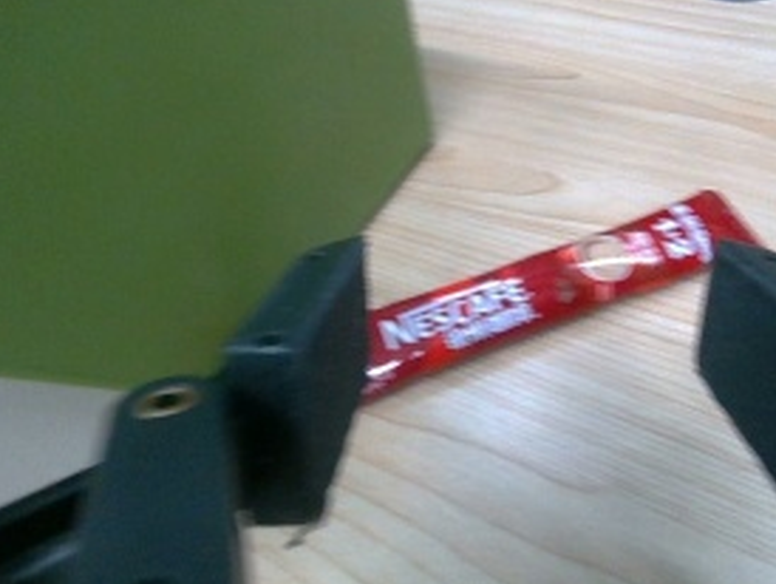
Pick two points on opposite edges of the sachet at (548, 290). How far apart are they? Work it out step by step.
Actual size: about 1.9 cm
Endpoints: (535, 257), (560, 320)
Size in the image = sqrt((560 - 535)^2 + (320 - 257)^2) = 68 px
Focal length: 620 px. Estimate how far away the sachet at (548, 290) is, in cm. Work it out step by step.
Distance = focal length * actual size / size in the image = 620 * 1.9 / 68 = 17.3 cm
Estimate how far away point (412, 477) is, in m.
0.151
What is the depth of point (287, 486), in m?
0.074
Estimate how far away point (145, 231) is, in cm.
13.0
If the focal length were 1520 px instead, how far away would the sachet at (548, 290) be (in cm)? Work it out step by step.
Distance = focal length * actual size / size in the image = 1520 * 1.9 / 68 = 42.5 cm
